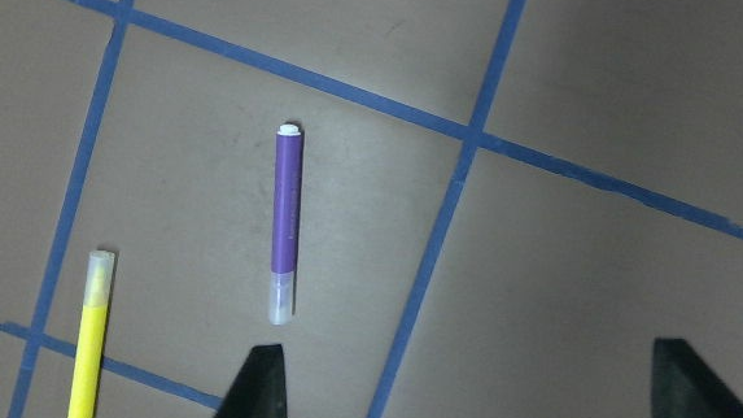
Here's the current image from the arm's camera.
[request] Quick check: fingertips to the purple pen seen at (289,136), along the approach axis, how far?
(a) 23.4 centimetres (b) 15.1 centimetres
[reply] (a) 23.4 centimetres
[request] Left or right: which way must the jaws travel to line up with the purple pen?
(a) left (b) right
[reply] (a) left
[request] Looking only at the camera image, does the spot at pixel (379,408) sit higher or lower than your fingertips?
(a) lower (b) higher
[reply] (a) lower
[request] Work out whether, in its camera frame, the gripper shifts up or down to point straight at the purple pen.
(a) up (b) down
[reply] (a) up
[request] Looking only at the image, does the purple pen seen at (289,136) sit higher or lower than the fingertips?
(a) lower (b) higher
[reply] (b) higher
